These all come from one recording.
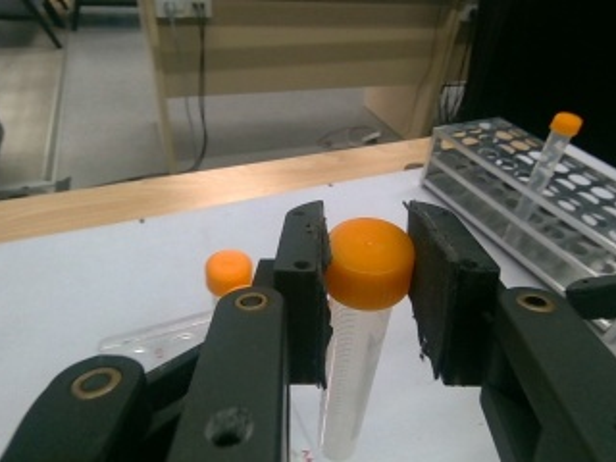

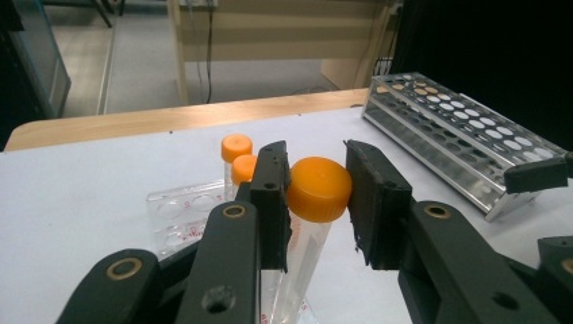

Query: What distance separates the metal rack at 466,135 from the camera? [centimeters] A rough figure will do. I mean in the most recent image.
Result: 34
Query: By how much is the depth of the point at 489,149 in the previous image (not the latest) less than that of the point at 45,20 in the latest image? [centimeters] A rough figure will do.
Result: 104
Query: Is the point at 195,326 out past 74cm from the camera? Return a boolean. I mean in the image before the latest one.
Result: False
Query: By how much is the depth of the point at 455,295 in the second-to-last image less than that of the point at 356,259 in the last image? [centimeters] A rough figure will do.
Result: 20
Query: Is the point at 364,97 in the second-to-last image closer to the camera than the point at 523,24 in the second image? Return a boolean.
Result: False
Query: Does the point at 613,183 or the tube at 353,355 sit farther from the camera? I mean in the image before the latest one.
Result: point at 613,183
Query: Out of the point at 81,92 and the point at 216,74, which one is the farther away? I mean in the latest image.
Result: point at 216,74
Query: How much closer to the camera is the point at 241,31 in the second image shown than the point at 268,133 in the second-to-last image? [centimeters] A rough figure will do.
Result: 61
